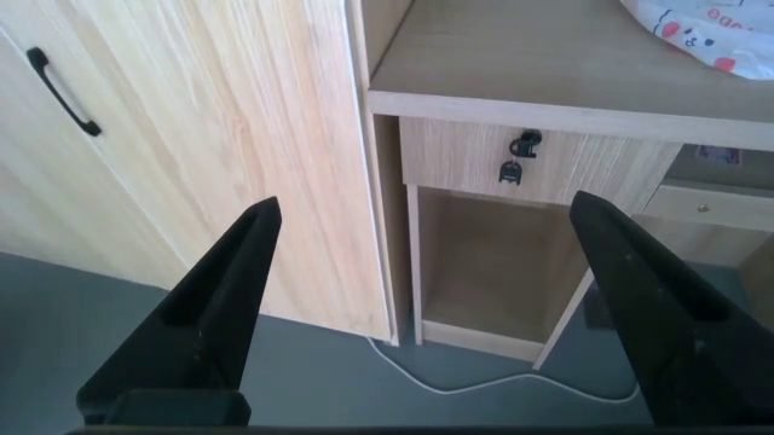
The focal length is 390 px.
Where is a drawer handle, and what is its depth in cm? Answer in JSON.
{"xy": [39, 61], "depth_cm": 47.7}
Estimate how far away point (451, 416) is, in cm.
86.3
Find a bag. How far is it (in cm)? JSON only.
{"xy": [718, 29], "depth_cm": 38.1}
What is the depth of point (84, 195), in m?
0.74
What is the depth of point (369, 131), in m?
0.46
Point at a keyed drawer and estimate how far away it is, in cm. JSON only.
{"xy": [611, 167], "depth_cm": 42.7}
